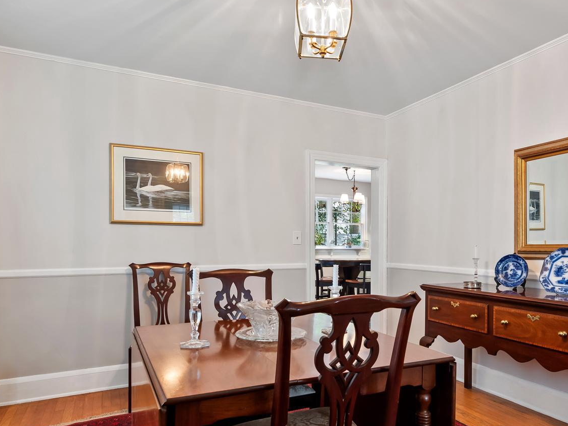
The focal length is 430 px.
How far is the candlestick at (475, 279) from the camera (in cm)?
316.7
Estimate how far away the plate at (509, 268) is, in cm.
297.4
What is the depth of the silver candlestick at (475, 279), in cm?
316.7
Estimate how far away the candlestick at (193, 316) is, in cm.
175.4
